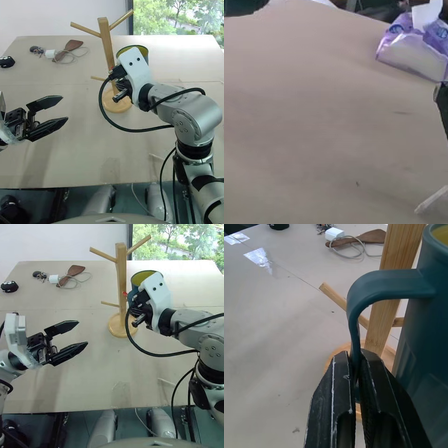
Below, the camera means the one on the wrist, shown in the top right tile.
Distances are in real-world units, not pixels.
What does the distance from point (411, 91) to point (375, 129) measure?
0.121 m

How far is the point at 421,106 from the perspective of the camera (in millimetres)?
513

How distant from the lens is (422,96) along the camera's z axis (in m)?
0.537

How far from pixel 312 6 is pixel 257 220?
1.704 feet

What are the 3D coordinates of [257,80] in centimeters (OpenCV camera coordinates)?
(-8.9, -3.5, 46.9)

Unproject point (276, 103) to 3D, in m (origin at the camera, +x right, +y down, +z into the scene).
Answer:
(-0.063, -0.009, 0.438)

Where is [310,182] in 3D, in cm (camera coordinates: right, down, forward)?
(-2.2, 5.7, 34.7)

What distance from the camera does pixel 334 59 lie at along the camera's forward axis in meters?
0.570

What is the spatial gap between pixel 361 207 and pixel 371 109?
0.158 metres

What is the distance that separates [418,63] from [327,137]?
22.5 centimetres

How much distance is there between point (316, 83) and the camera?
49.6cm

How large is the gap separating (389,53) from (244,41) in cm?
19.7

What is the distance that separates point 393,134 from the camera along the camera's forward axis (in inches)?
17.42

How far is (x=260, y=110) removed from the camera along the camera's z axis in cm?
41.8

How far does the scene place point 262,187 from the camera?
326 mm

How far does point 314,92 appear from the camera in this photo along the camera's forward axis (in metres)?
0.477

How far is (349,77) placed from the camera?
20.97 inches
